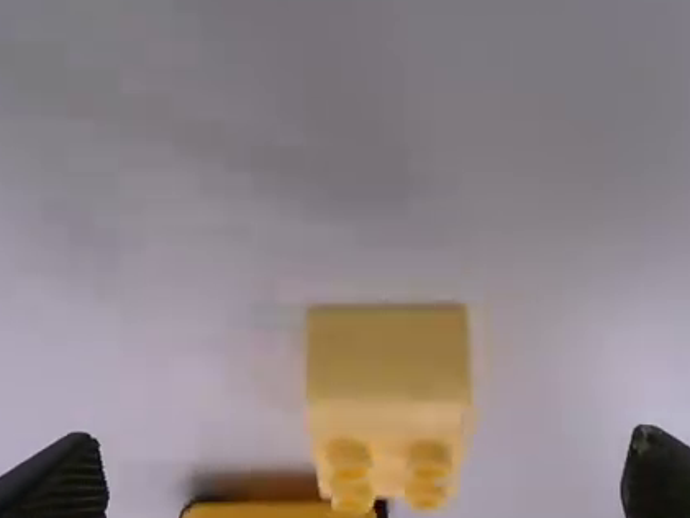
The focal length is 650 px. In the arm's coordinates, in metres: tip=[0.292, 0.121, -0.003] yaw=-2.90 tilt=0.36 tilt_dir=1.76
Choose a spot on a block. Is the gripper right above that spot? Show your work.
Block: at (390, 376)
Where the gripper would land: (365, 278)
Error right in the image ≈ 0.005 m
Error up in the image ≈ -0.013 m
Image right, in the arm's axes = (cos(yaw), sin(yaw)) = (cos(-2.90), sin(-2.90)) = (-0.971, -0.239)
Image up, in the arm's axes = (-sin(yaw), cos(yaw)) = (0.239, -0.971)
Move = error right · image right + error up · image up = 0.005 · (-0.971, -0.239) + (-0.013) · (0.239, -0.971) = (-0.008, 0.011) m
Goal = tip + move = (0.292, 0.121) + (-0.008, 0.011) = (0.284, 0.132) m
Distance to move = √((-0.008)² + 0.011²) = 0.014 m
Lined up (within 0.02 m)? 0.014 < 0.02, so yes
